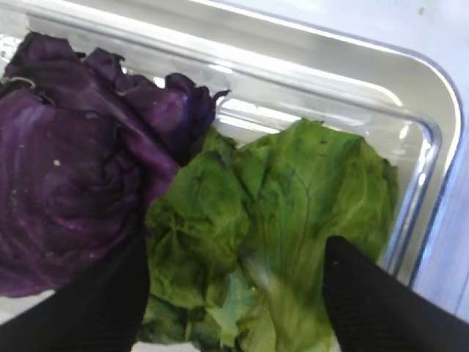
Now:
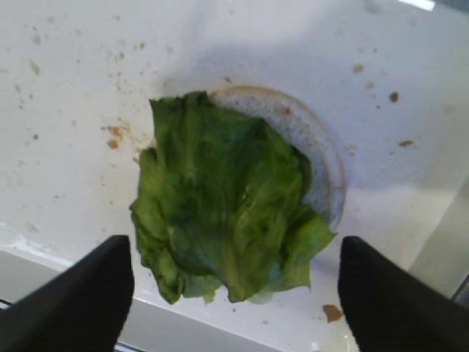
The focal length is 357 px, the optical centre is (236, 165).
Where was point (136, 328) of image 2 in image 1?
out of view
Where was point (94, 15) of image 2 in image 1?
out of view
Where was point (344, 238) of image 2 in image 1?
on the gripper
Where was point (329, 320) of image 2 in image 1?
out of view
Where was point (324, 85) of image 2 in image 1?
out of view
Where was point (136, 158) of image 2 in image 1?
out of view
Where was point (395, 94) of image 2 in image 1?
out of view
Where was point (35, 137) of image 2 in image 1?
out of view
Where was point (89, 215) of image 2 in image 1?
out of view
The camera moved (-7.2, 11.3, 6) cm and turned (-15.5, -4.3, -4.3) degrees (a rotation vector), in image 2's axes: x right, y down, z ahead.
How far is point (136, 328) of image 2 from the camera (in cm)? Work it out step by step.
Same point in image 1: out of view, so can't triangulate
Estimated depth ≈ 20.5 cm
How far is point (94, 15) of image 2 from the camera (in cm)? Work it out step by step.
Same point in image 1: out of view, so can't triangulate
Estimated depth ≈ 15.7 cm
